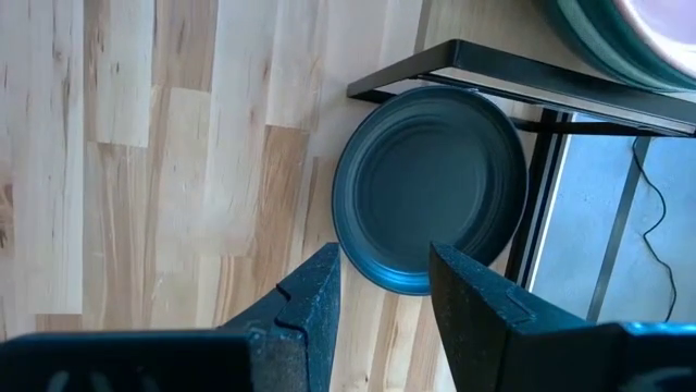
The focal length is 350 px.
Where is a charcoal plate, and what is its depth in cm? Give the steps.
Pixel: (430, 201)
Opposite edges: (336, 232), (519, 141)
Size in the image = sqrt((519 - 336)^2 + (232 - 141)^2) = 204 px
Actual size: about 19.5 cm
Distance from the camera = focal length * actual size / size in the image = 350 * 19.5 / 204 = 33.5 cm
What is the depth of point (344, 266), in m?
0.34
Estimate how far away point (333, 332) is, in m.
0.09
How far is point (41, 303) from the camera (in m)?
0.28
